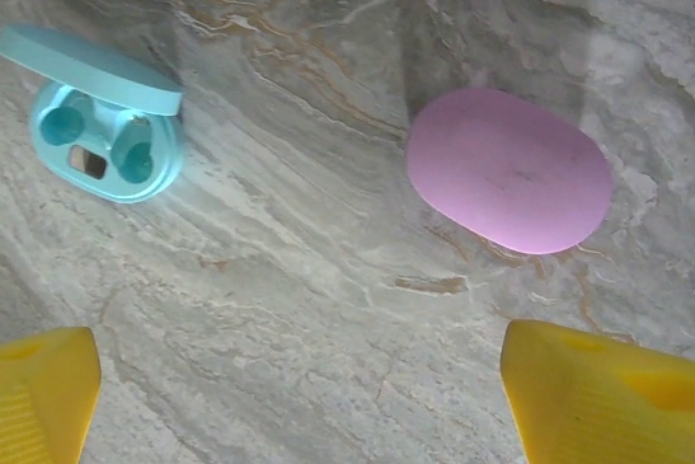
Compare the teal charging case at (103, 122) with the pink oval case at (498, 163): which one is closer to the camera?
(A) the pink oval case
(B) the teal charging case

A

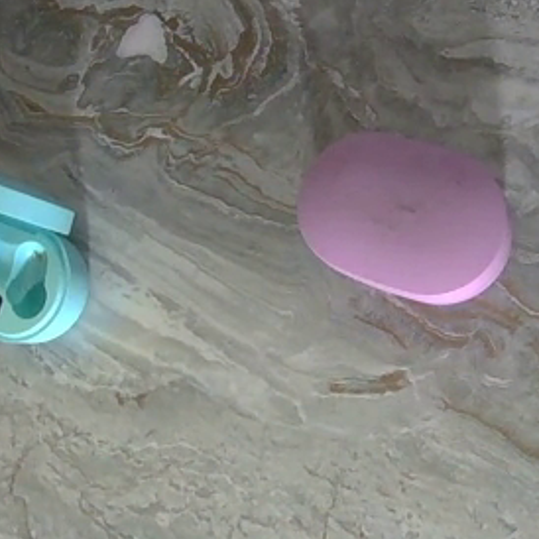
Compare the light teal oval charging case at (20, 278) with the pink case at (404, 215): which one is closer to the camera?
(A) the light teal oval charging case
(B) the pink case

B

